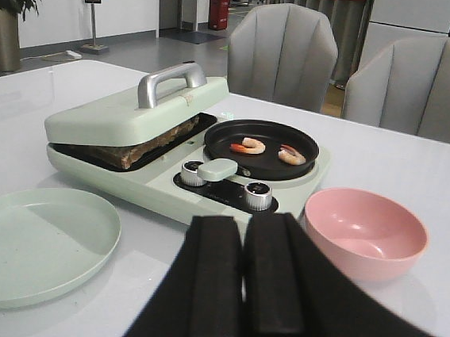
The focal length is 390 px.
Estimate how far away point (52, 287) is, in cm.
37.6
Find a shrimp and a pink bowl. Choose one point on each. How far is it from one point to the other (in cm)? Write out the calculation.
Shrimp: at (250, 146), depth ~ 58.3 cm
Pink bowl: at (371, 237), depth ~ 48.3 cm
Difference in the image plane ~ 18.1 cm
Depth difference = 58.3 - 48.3 = 10.0 cm
Distance = sqrt(difference in the image plane**2 + depth difference**2) = sqrt(18.1**2 + 10.0**2) = 20.7 cm
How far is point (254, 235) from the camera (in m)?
0.102
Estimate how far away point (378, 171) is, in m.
0.685
